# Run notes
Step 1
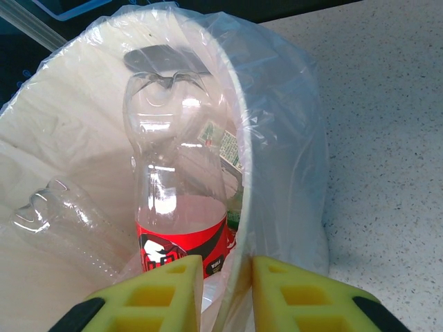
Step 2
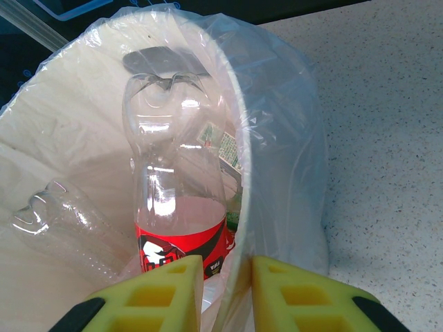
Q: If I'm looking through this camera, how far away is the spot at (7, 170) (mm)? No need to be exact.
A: 241
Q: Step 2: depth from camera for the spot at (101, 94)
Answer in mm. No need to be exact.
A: 246
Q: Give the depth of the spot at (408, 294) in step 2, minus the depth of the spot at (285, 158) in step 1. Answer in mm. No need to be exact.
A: 168
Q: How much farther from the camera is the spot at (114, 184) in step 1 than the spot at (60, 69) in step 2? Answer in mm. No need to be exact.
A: 68
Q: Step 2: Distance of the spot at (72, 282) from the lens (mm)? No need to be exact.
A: 259
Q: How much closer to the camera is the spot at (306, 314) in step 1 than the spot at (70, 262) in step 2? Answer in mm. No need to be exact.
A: 205
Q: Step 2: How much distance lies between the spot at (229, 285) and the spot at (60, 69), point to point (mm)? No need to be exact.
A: 229
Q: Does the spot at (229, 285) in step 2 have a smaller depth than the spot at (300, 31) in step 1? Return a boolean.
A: True
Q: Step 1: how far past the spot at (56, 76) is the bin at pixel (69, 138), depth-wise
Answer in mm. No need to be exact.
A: 36
